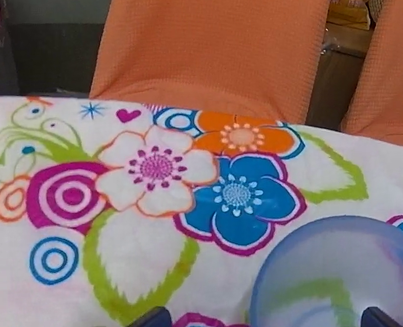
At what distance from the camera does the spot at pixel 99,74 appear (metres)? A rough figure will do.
About 0.66 metres.
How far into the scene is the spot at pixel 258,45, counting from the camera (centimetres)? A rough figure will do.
About 59 centimetres.
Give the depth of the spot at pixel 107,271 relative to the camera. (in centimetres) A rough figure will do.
About 17 centimetres.
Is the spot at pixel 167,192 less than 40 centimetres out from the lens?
Yes.
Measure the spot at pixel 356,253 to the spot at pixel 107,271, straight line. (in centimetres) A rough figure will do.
About 12 centimetres.
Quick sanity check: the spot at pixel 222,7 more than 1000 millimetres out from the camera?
No.
